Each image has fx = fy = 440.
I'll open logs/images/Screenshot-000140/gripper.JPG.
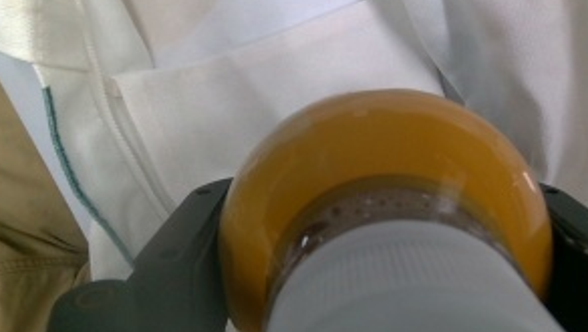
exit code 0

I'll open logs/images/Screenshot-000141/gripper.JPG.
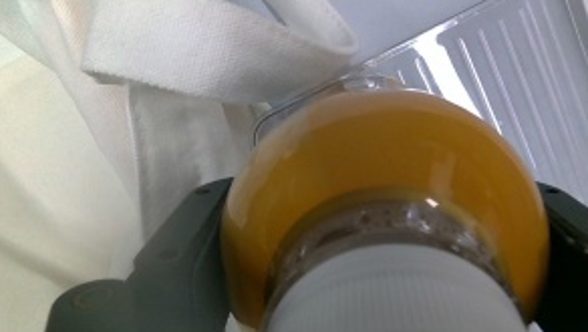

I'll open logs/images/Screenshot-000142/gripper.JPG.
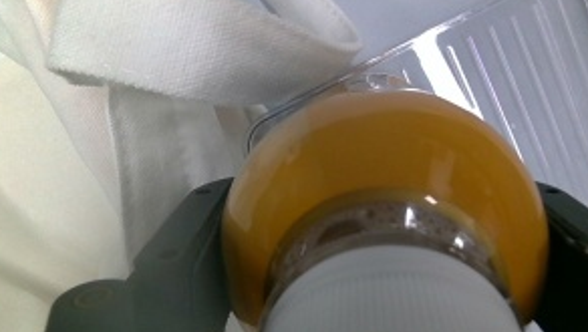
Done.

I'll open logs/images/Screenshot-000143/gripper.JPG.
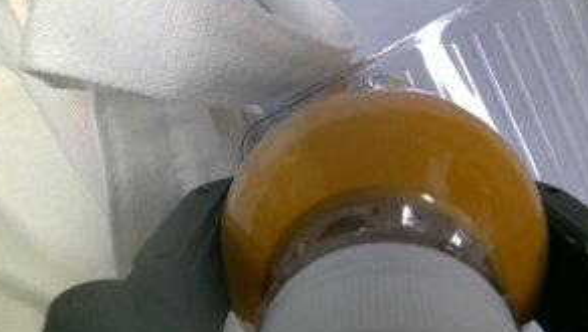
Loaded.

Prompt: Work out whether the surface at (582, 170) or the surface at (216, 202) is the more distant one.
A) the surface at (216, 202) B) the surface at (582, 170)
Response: B

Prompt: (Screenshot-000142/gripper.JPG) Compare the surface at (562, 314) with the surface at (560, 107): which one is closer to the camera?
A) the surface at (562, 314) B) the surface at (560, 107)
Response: A

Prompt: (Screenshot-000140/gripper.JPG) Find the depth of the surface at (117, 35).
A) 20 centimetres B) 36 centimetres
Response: A

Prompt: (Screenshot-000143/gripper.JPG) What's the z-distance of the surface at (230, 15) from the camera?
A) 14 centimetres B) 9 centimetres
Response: B

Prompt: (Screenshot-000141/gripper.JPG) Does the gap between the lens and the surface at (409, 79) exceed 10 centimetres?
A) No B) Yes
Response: B

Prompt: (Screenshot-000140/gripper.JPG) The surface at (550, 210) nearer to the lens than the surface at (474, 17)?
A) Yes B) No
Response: A

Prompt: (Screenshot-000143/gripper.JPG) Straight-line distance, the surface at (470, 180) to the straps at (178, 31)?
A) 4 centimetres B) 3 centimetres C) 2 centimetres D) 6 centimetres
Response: D

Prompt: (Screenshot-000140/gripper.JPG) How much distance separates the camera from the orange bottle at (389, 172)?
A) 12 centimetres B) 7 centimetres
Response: B

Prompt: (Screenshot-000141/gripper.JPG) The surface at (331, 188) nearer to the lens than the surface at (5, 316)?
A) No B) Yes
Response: B

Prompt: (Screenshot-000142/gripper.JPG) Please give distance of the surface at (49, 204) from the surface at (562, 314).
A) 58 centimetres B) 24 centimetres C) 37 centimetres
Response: B

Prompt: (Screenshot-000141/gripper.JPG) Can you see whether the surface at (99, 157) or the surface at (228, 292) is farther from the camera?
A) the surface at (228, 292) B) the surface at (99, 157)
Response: B

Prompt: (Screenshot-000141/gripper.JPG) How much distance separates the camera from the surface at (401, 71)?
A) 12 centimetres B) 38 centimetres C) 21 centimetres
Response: C

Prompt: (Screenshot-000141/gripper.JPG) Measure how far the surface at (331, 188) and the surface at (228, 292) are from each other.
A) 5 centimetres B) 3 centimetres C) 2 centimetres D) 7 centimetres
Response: B

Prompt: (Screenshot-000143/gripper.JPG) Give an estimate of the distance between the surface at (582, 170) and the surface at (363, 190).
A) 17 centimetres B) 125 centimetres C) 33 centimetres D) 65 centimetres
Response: A

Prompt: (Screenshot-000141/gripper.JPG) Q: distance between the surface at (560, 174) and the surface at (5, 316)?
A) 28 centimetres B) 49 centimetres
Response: A

